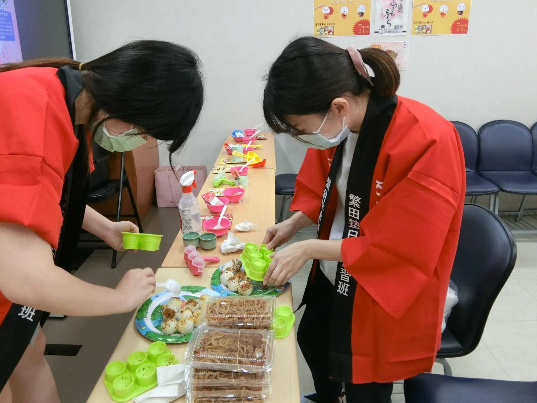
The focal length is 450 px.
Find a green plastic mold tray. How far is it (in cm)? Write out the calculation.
Position in the image: (141, 241)
Endpoints: (122, 240), (160, 242)
Size in pixels = sqrt((160 - 122)^2 + (242 - 240)^2) = 38 px
Actual size: about 10.5 cm
Depth = focal length * actual size / size in pixels = 450 * 10.5 / 38 = 124.3 cm
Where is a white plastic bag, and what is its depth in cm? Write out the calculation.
Position in the image: (449, 303)
Endpoints: (442, 332), (454, 283)
Size in pixels = sqrt((454 - 442)^2 + (332 - 283)^2) = 50 px
Actual size: about 15.4 cm
Depth = focal length * actual size / size in pixels = 450 * 15.4 / 50 = 138.6 cm
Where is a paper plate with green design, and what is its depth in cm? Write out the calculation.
Position in the image: (156, 313)
Endpoints: (139, 331), (204, 286)
Size in pixels = sqrt((204 - 139)^2 + (331 - 286)^2) = 79 px
Actual size: about 20.0 cm
Depth = focal length * actual size / size in pixels = 450 * 20.0 / 79 = 113.9 cm
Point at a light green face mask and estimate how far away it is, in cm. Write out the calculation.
Position in the image: (118, 140)
Endpoints: (93, 138), (146, 142)
Size in pixels = sqrt((146 - 93)^2 + (142 - 138)^2) = 53 px
Actual size: about 13.7 cm
Depth = focal length * actual size / size in pixels = 450 * 13.7 / 53 = 116.3 cm
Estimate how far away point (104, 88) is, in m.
0.954
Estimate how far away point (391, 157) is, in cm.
106.4
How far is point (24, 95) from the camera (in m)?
0.836
